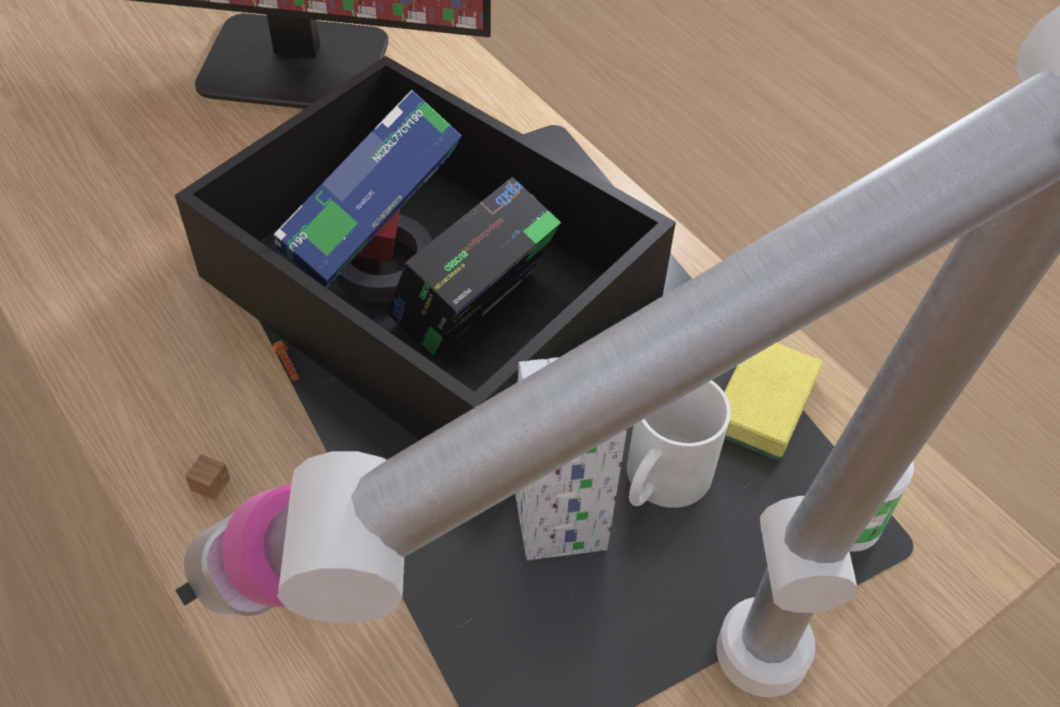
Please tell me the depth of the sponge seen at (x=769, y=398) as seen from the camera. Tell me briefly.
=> Roughly 1.10 m from the viewpoint.
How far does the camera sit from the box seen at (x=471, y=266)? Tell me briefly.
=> 1.08 m.
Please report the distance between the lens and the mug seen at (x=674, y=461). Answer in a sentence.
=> The camera is 0.99 m from the mug seen at (x=674, y=461).
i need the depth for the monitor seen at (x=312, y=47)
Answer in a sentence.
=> It's roughly 1.43 m from the lens.
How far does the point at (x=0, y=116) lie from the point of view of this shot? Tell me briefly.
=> 1.37 m from the camera.
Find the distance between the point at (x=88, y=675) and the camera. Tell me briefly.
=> Somewhere near 1.79 m.
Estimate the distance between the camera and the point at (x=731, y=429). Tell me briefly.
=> Roughly 1.09 m from the viewpoint.
